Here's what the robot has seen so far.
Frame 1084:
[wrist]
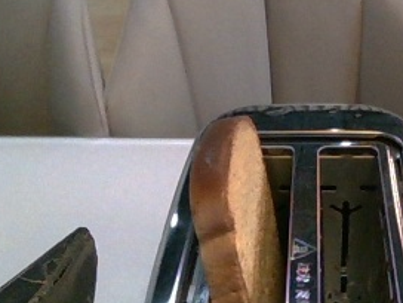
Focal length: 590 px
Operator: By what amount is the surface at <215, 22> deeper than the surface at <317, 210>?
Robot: About 53.2 cm
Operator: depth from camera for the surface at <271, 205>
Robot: About 34.9 cm
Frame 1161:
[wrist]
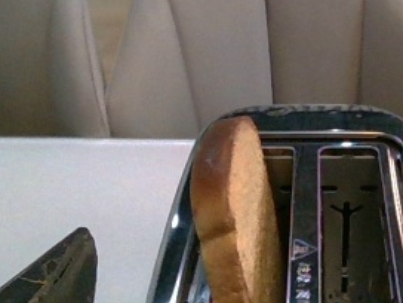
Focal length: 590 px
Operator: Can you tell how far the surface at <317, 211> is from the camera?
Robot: About 32.2 cm
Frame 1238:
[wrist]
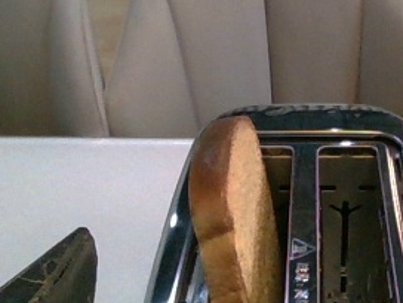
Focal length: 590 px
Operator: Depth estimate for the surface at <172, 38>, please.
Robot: About 84.3 cm
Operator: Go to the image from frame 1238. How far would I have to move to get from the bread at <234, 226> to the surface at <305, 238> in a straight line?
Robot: About 4.9 cm
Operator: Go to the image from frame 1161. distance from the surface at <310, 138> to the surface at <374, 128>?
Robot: About 4.2 cm
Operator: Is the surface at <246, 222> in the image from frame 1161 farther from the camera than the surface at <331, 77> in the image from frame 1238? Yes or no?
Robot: No
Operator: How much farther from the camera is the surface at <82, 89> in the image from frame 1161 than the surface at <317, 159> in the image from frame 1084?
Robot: 43.7 cm
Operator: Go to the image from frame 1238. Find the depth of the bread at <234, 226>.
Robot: About 27.6 cm
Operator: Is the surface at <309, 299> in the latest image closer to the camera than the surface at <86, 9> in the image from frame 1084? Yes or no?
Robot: Yes
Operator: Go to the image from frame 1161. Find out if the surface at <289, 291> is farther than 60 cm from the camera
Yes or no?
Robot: No
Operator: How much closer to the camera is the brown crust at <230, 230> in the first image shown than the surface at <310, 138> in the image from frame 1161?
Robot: 10.2 cm
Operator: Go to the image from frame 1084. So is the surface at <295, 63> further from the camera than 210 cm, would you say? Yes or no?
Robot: No
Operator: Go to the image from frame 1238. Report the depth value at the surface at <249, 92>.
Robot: About 89.1 cm
